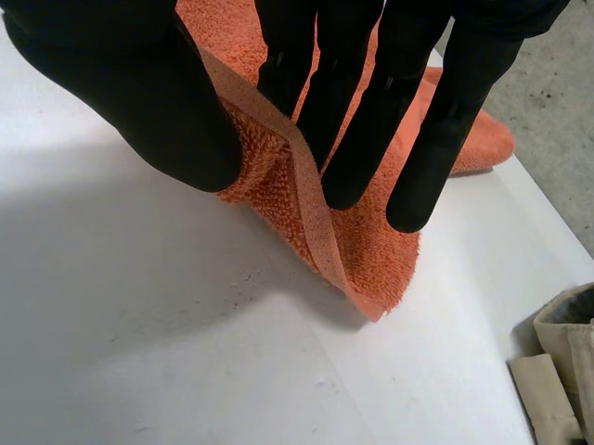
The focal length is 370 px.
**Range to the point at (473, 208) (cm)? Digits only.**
32.2

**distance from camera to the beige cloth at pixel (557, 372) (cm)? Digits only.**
22.6

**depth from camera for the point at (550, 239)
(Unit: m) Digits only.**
0.424

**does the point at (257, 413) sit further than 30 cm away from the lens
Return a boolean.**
False

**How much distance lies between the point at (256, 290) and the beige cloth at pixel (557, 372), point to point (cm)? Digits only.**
21.0

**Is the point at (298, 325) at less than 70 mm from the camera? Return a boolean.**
False

